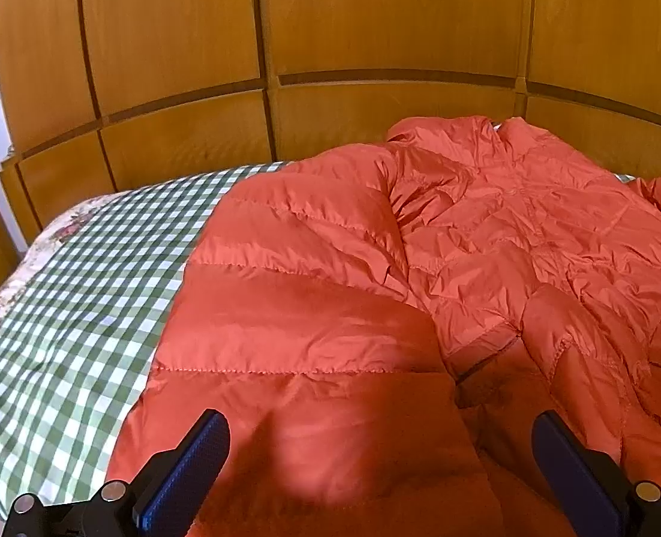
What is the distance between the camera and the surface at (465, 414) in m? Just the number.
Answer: 0.175
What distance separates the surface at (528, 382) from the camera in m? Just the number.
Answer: 0.175
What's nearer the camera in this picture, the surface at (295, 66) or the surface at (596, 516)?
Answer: surface at (596, 516)
